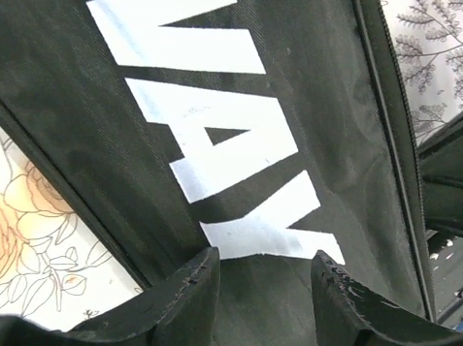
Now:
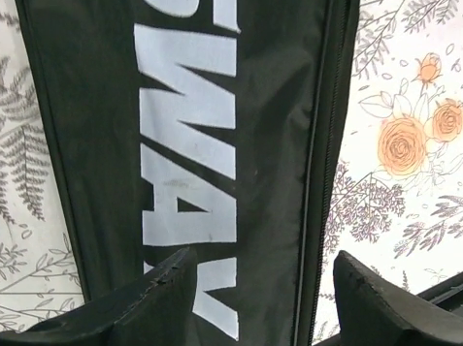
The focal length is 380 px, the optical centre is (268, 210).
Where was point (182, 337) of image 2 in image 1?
on the gripper
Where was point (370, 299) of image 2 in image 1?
on the gripper
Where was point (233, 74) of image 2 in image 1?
out of view
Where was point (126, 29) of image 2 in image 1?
out of view
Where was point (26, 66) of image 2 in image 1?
out of view
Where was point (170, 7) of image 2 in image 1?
out of view
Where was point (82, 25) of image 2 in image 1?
out of view
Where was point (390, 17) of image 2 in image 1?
out of view
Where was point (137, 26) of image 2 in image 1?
out of view
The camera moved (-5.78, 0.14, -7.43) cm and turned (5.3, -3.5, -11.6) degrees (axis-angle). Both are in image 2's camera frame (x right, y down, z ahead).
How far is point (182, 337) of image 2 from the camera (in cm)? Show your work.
Match in image 1: it moves with the camera, so can't triangulate
Depth ~ 12.8 cm
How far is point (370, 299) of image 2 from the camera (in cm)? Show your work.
Match in image 1: it moves with the camera, so can't triangulate
Depth ~ 9.7 cm
